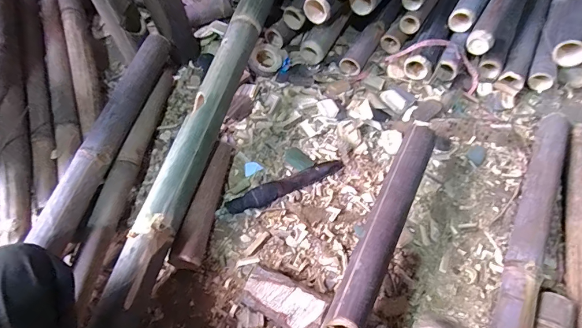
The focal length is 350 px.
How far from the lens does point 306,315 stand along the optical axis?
1.817 feet

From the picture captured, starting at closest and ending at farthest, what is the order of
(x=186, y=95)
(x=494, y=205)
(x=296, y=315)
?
(x=296, y=315) < (x=494, y=205) < (x=186, y=95)

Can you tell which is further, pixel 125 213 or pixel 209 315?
pixel 125 213

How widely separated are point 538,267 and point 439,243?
0.159 metres

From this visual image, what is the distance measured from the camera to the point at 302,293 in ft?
1.850

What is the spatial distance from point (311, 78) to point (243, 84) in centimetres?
16.2

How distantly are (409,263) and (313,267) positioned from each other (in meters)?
0.179

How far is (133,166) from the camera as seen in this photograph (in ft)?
2.144

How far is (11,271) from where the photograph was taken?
1.290ft

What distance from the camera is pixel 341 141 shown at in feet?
2.483

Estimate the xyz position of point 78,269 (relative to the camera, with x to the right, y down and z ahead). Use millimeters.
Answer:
(-341, 169, 563)

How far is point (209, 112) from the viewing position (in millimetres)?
640

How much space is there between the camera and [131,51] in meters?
0.760

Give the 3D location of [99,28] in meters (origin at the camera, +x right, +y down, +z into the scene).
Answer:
(-0.486, -0.345, 0.893)

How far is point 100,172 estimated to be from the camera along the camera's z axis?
24.80 inches

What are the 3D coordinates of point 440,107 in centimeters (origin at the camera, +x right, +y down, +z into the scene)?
(35.0, -13.2, 82.3)

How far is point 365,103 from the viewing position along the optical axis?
794mm

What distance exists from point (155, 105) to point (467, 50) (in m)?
0.748

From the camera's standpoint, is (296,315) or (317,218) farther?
(317,218)

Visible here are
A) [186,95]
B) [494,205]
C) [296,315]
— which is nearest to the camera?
[296,315]

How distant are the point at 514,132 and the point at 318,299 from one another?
2.051ft

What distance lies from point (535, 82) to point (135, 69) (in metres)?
0.933

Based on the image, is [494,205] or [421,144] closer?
[421,144]
